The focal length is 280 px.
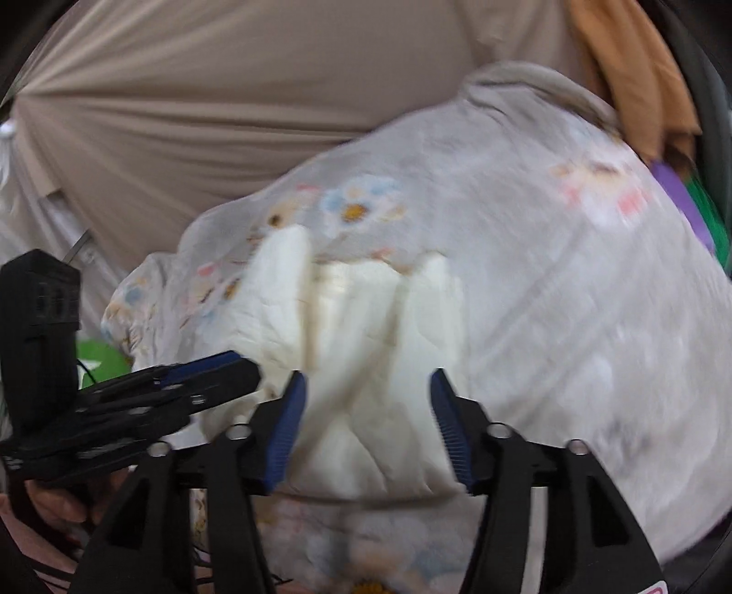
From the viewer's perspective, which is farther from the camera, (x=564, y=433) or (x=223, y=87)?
(x=223, y=87)

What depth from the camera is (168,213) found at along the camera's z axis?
749 millimetres

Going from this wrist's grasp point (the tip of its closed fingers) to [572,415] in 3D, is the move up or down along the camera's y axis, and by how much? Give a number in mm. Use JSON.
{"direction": "down", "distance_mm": 62}

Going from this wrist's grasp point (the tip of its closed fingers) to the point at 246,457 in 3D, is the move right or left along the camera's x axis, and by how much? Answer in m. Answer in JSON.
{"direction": "left", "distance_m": 0.036}

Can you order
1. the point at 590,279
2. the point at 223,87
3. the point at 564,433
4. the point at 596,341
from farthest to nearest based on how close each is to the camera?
the point at 223,87 > the point at 590,279 > the point at 596,341 > the point at 564,433

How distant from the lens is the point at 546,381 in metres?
0.224

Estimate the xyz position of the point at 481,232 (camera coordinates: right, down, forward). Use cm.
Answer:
(16.0, -10.2, 36.3)

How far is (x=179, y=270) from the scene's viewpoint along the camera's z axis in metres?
0.758

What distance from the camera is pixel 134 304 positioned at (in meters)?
0.741

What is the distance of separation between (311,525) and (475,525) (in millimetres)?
168

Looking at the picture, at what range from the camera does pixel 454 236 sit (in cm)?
38.2

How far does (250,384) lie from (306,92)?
0.650m

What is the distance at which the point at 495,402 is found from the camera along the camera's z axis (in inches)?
9.38

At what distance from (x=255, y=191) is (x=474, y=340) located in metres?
0.747

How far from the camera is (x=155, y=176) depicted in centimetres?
61.1

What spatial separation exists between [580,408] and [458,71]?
0.706m

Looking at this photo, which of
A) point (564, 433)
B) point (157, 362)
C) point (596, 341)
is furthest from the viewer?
point (157, 362)

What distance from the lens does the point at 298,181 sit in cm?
64.2

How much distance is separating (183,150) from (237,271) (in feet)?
1.294

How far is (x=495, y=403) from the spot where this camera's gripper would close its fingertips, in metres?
0.170

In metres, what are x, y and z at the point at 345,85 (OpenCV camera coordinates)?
(-0.050, -0.505, 0.503)

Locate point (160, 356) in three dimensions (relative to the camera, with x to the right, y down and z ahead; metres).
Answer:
(-0.549, 0.134, 0.600)

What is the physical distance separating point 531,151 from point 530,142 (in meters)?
0.025

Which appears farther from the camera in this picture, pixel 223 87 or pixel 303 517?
pixel 223 87

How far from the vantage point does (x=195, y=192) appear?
710 mm

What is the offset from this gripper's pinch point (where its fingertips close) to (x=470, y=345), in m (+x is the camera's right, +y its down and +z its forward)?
(0.109, 0.005, 0.157)

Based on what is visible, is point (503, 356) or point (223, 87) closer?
point (503, 356)
